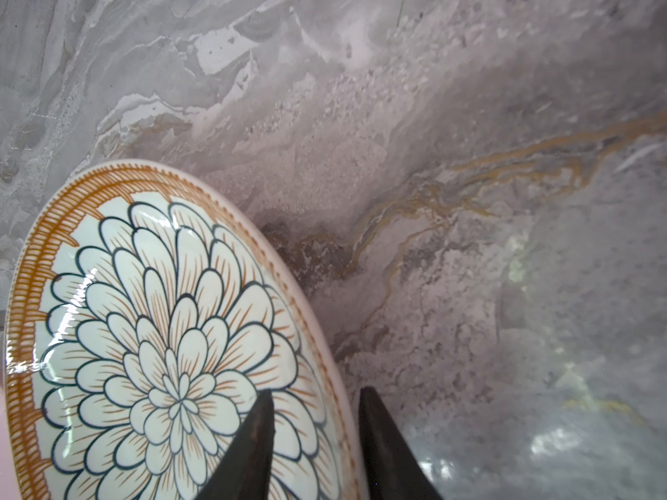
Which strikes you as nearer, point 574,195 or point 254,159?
point 574,195

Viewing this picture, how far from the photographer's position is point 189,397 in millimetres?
138

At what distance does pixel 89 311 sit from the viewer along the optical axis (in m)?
0.150

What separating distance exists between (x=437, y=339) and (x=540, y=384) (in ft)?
0.101

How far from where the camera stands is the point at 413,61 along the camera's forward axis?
0.101 m

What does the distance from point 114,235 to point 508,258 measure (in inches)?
6.75

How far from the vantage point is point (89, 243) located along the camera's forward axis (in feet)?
0.452

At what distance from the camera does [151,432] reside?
0.147 metres

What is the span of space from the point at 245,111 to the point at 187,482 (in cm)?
17.3

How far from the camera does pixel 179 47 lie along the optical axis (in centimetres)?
14.1

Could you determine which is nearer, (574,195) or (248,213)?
(574,195)

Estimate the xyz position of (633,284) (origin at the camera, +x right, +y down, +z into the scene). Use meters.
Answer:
(0.083, 0.009, 0.084)

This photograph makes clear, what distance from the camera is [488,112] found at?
0.309 ft

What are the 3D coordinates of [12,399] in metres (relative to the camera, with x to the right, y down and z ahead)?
(-0.177, 0.077, 0.144)

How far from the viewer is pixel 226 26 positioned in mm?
130

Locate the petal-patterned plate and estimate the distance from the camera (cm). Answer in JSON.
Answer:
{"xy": [172, 346], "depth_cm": 13.9}

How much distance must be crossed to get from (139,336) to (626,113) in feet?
0.697
